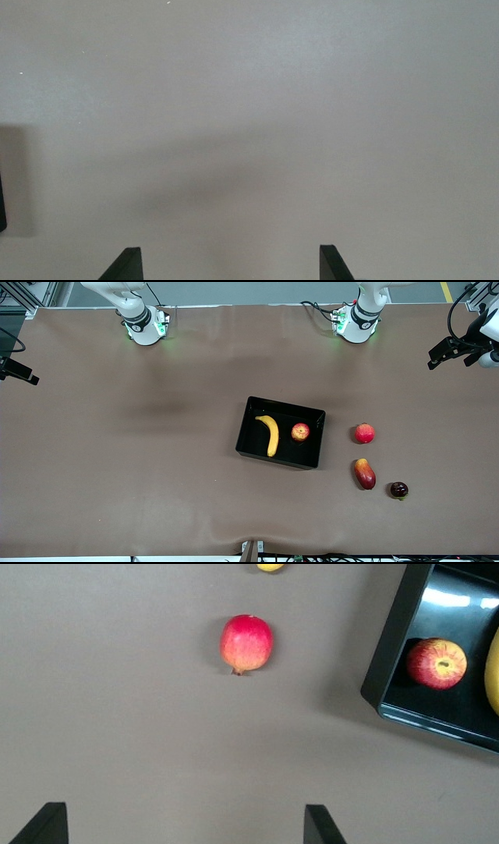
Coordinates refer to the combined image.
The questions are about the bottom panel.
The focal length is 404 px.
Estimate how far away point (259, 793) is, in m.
0.655
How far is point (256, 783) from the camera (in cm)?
65.2
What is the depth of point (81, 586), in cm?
61.3
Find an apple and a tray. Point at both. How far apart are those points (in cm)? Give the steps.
Apple: at (436, 663), depth ≈ 54.6 cm
Tray: at (394, 653), depth ≈ 52.8 cm
Offset in the image plane ≈ 6.7 cm
Depth offset = 54.6 - 52.8 = 1.8 cm
Straight-line distance = sqrt(offset in the image plane^2 + depth offset^2) = sqrt(6.7^2 + 1.8^2) = 6.9 cm
